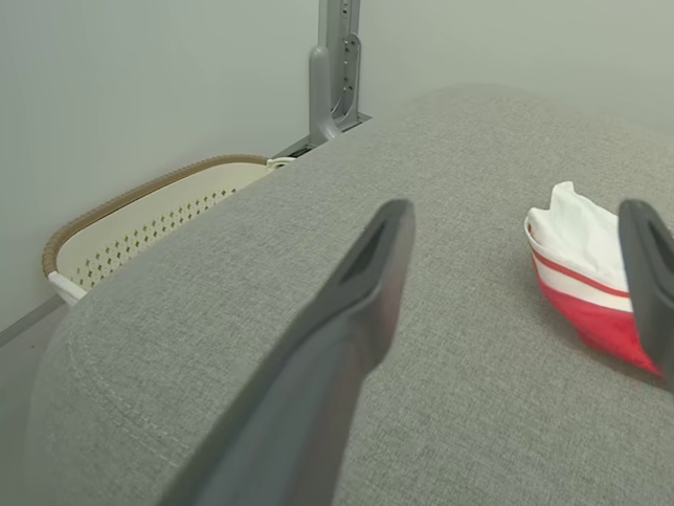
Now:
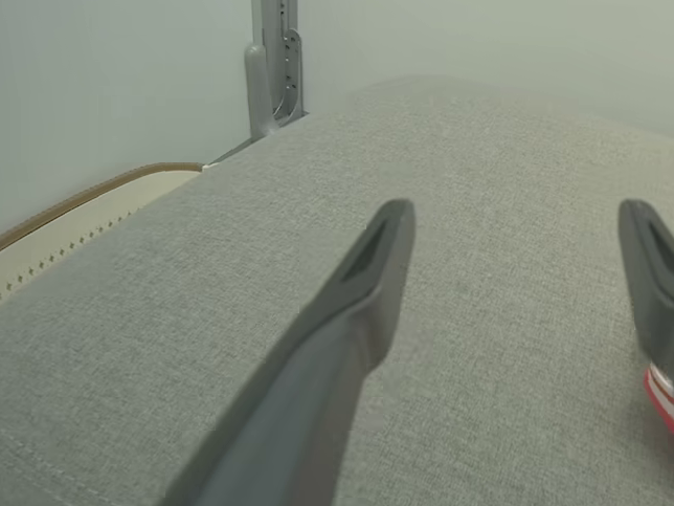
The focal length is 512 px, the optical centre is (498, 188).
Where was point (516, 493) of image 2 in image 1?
[585, 484]
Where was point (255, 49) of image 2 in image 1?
[320, 51]
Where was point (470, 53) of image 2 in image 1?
[523, 63]
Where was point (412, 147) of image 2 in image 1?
[478, 151]
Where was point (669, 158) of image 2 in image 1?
out of view
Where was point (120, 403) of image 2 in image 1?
[222, 373]
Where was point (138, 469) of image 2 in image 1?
hidden
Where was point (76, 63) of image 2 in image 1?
[161, 57]
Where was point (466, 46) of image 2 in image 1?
[519, 56]
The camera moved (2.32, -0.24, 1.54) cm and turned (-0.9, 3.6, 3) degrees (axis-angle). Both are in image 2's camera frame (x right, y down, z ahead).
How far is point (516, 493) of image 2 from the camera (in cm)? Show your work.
In image 1: (585, 484)
Lens distortion: small
Without the rotation = (585, 484) rotated by (0.9, -3.6, -3) degrees = (566, 467)
Shift in x = 566 - 516 = 50 px
Pixels from centre = 566 - 498 = 68 px
Depth = (focal length × move right - pixels from centre × move ahead) / shift = (512 × 2.32 - 68 × 1.54) / 50 = (1187.84 - 104.72) / 50 = 1083.12 / 50 = 21.7 cm
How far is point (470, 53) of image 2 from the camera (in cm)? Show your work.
In image 1: (523, 63)
Lens distortion: small
Without the rotation = (523, 63) rotated by (0.9, -3.6, -3) degrees = (484, 54)
Shift in x = 484 - 470 = 14 px
Pixels from centre = 484 - 498 = -14 px
Depth = (focal length × move right - pixels from centre × move ahead) / shift = (512 × 2.32 - (-14) × 1.54) / 14 = (1187.84 - (-21.56)) / 14 = 1209.4 / 14 = 86.4 cm
